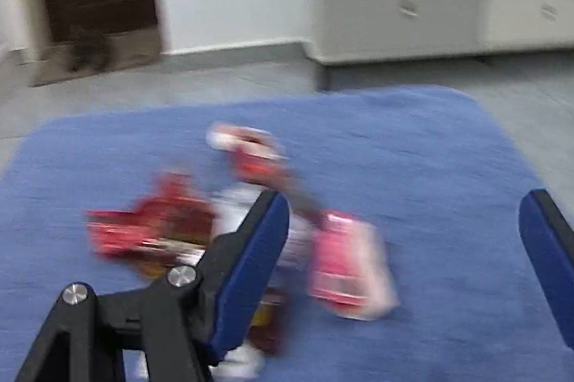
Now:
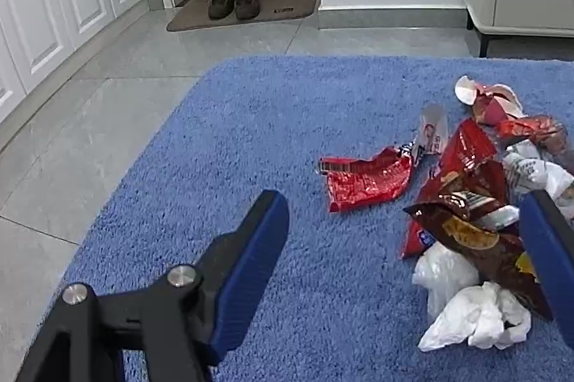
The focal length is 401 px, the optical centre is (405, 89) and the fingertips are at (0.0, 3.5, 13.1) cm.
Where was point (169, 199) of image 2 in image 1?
out of view
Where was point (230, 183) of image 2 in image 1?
[34, 237]
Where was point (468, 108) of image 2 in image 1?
[223, 154]
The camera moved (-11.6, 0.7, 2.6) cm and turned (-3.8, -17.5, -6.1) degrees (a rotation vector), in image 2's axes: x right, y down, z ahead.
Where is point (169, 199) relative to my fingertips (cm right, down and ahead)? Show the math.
Match in image 1: out of view, so can't triangulate
Depth by eye: about 27.0 cm
Right of the camera: about -18.7 cm
Down from the camera: about 8.8 cm
From the fingertips = (right, down, depth) - fingertips = (-18.7, 8.8, 27.0) - (0.0, 3.5, 13.1) = (-18.7, 5.3, 13.9) cm
Would closing now pinch that exact spot? no
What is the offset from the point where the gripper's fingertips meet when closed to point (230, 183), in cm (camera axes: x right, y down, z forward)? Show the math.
Match in image 1: (34, 237)
Lens distortion: too large to triangulate
Depth by eye: about 29.1 cm
Right of the camera: about -13.9 cm
Down from the camera: about 7.5 cm
From the fingertips = (right, down, depth) - fingertips = (-13.9, 7.5, 29.1) - (0.0, 3.5, 13.1) = (-13.9, 4.0, 16.0) cm
Would closing now pinch that exact spot? no
